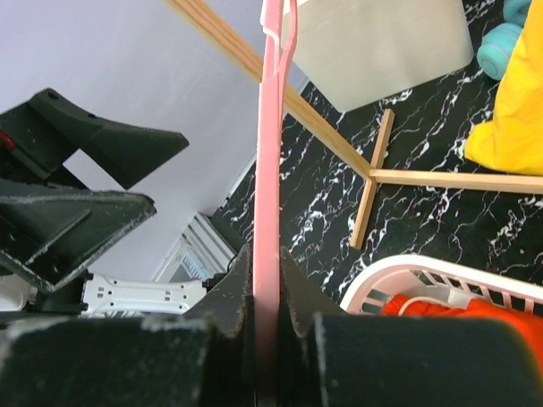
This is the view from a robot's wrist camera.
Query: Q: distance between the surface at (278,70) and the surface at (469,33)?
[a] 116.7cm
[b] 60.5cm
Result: b
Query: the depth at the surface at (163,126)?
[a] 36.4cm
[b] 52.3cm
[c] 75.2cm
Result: c
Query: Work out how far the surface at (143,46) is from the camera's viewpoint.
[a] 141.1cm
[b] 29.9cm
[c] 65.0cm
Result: c
